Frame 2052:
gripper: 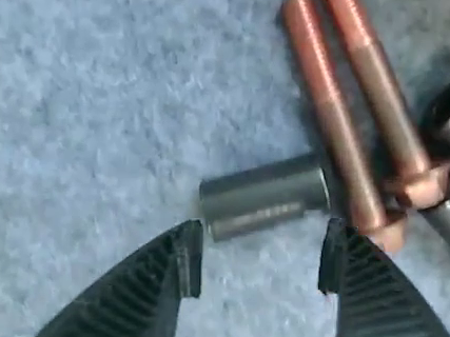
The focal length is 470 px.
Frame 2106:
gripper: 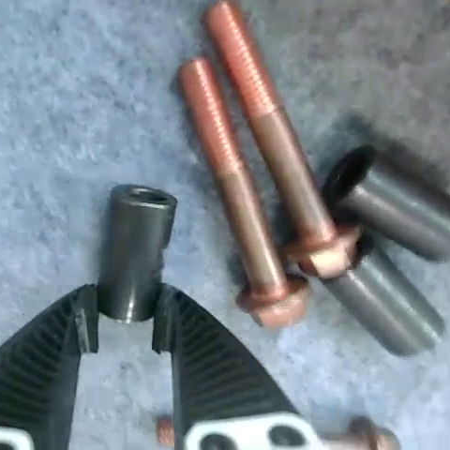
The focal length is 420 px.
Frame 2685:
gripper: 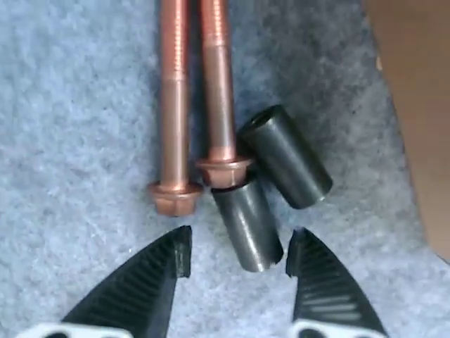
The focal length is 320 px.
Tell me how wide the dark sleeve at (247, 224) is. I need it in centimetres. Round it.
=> About 2 centimetres
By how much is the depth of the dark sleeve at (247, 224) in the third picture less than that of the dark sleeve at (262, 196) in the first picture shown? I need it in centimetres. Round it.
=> 3 centimetres
